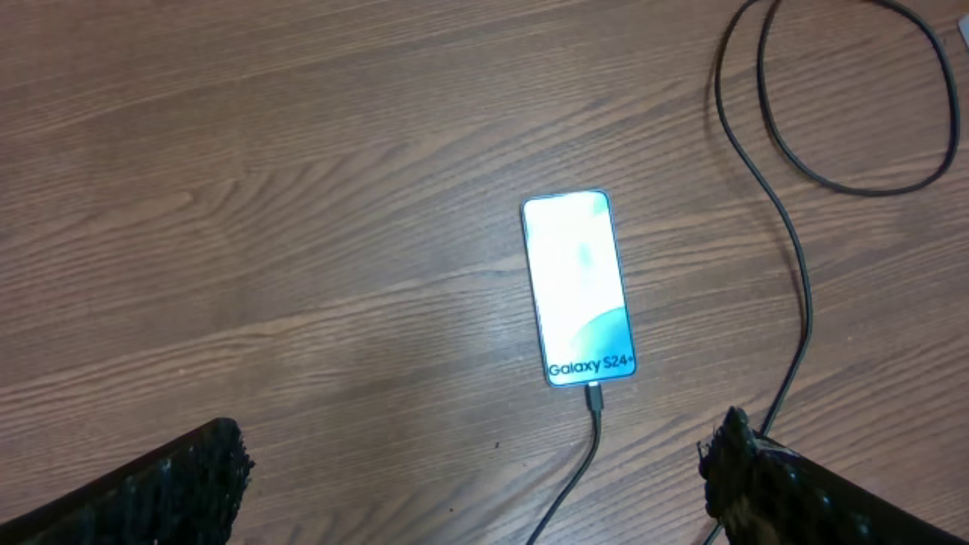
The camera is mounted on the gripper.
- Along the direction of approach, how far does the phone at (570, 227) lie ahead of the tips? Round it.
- around 32 centimetres
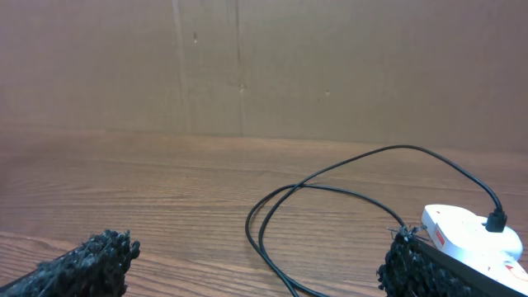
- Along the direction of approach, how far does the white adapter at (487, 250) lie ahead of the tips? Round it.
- around 12 centimetres
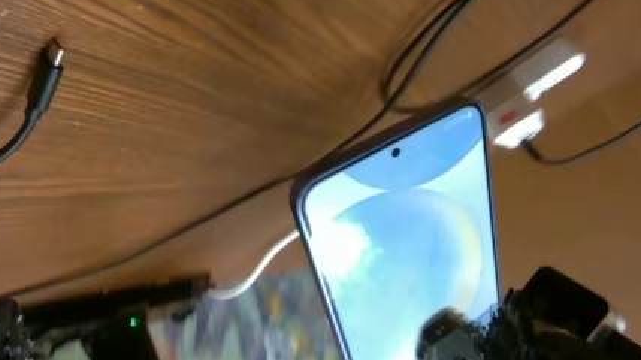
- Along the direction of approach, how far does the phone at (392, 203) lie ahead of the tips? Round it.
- around 7 centimetres
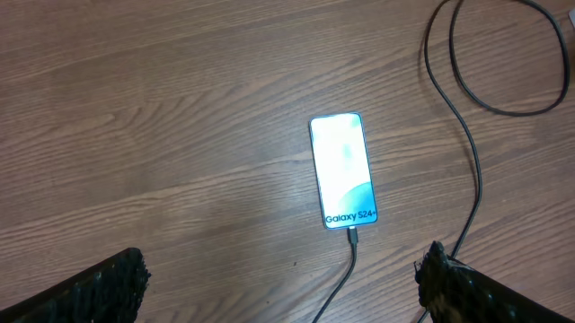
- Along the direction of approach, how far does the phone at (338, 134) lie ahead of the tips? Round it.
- around 32 centimetres
